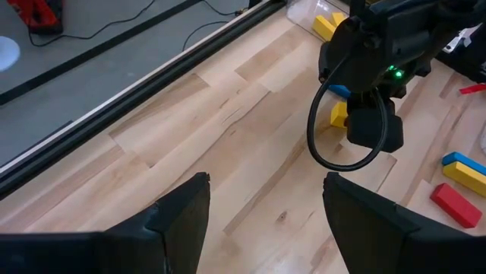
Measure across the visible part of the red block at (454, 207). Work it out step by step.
True size ≈ 3.3 cm
Endpoints: (449, 214), (463, 197)
Size in pixels = √((463 - 449)² + (214 - 197)²) = 22 px
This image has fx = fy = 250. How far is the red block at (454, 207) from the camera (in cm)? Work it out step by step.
Distance = focal length × true size / size in pixels = 250 × 3.3 / 22 = 37.5 cm
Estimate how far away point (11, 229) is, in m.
0.296
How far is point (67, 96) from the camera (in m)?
1.364
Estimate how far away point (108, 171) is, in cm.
33.9
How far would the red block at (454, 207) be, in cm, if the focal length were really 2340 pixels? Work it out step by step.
Distance = focal length × true size / size in pixels = 2340 × 3.3 / 22 = 351.0 cm
